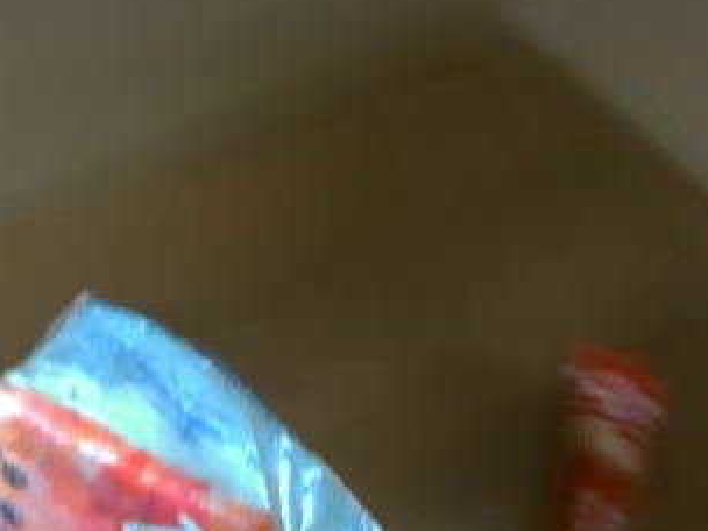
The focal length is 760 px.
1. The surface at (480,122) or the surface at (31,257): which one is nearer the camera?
The surface at (31,257)
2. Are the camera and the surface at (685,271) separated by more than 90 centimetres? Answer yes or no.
No
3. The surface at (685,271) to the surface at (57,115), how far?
Around 31.5 centimetres
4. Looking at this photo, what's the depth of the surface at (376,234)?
Around 37.0 centimetres
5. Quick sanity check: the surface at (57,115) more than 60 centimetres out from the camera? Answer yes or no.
No
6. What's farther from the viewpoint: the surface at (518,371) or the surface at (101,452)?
The surface at (518,371)
